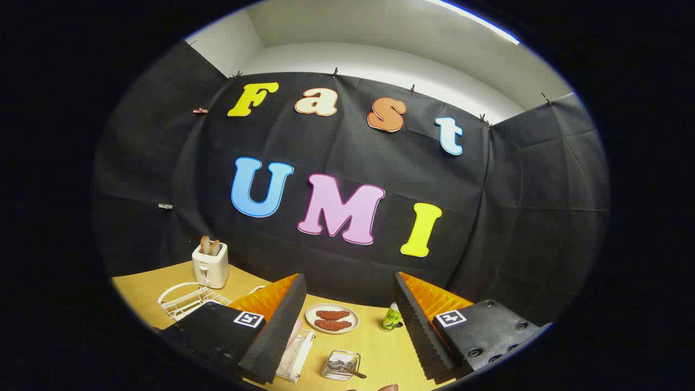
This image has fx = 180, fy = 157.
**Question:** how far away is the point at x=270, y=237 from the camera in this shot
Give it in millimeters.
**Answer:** approximately 751 millimeters

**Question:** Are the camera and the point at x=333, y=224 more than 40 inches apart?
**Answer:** no

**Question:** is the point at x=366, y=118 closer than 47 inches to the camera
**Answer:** yes

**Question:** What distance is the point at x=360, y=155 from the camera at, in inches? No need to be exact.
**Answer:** approximately 31 inches

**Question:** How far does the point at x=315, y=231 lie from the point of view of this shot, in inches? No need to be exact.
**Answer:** approximately 30 inches

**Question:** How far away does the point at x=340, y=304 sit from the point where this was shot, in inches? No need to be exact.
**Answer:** approximately 25 inches

